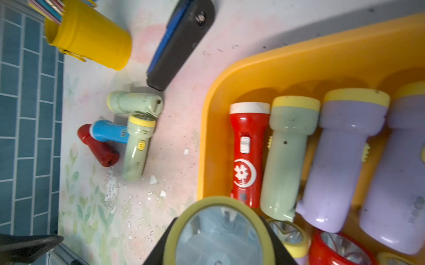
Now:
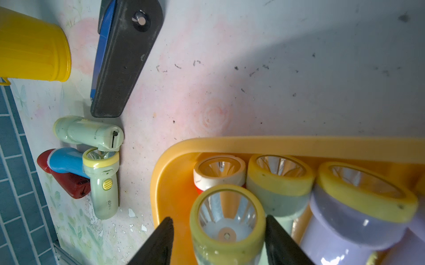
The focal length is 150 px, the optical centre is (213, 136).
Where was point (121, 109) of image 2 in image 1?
[166, 84]
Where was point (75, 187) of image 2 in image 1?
[106, 155]
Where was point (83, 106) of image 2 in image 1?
[131, 87]
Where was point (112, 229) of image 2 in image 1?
[127, 202]
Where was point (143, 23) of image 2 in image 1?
[202, 19]
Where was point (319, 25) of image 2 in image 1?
[321, 17]
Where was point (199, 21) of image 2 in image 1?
[240, 21]
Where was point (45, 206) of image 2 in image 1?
[56, 192]
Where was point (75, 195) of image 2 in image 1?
[104, 162]
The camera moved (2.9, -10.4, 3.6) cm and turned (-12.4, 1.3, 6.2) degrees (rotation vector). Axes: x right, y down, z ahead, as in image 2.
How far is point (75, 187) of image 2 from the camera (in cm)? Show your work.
In image 1: (106, 155)
Lens distortion: small
Corrected for the turn = (106, 155) rotated by (12.4, -1.3, -6.2) degrees = (103, 134)
Parallax in y = 134 − 187 = -53 px
Pixels from centre = 134 − 136 = -2 px
Depth = (focal length × move down − pixels from centre × move ahead) / parallax = (150 × (-10.4) − (-2) × 3.6) / (-53) = (-1560 − (-7.2)) / (-53) = -1552.8 / (-53) = 29.3 cm
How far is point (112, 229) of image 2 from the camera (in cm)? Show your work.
In image 1: (127, 202)
Lens distortion: small, but non-square pixels can throw off triangulation
Depth ≈ 32.5 cm
